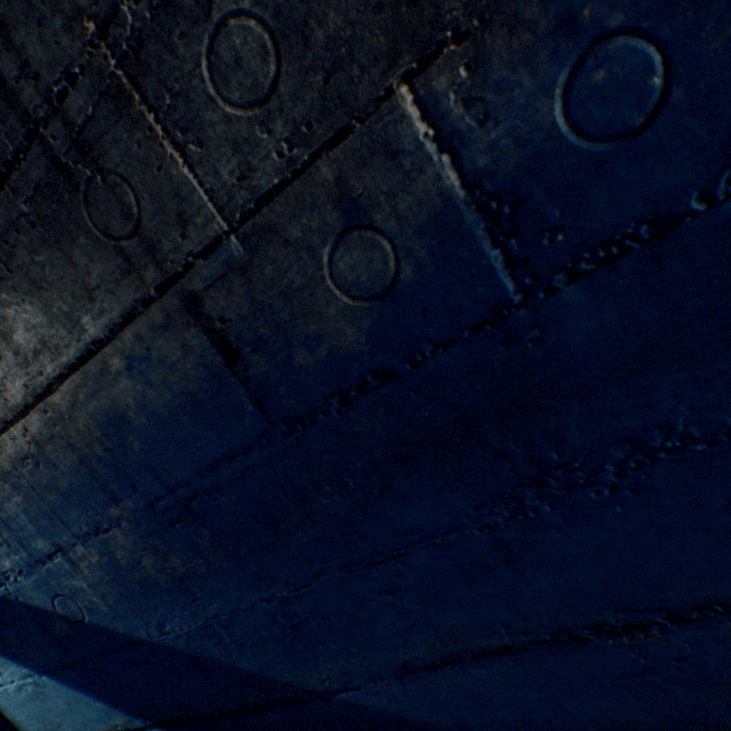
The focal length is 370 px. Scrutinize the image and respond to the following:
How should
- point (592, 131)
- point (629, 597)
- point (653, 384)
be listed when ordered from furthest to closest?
point (629, 597) > point (653, 384) > point (592, 131)

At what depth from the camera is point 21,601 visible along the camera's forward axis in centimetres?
112

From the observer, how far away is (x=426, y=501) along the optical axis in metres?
0.68

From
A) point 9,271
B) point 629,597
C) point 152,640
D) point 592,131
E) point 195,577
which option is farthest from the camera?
point 152,640

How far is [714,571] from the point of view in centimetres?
60

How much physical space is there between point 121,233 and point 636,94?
0.79 m

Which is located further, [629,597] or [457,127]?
[629,597]

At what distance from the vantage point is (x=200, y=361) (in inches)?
27.4

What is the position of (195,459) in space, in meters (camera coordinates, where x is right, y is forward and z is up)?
(-0.36, 0.78, -0.20)

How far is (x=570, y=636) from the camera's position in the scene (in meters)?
0.70

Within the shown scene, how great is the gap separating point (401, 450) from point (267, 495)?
311 millimetres

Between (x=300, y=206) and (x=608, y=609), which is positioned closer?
(x=300, y=206)

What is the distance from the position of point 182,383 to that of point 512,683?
927 mm

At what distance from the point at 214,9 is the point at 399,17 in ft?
0.86

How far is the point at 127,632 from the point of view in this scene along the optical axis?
3.42 feet

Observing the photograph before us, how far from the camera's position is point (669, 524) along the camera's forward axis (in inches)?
23.2

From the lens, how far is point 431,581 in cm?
74

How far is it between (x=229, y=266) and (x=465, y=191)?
1.29 ft

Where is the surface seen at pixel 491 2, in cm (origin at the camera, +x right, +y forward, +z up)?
(15, 44, 44)

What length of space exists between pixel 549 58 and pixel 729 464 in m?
0.61

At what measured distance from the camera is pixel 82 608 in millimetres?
1054

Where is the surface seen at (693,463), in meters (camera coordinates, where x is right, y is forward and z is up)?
(0.50, 0.55, -0.15)
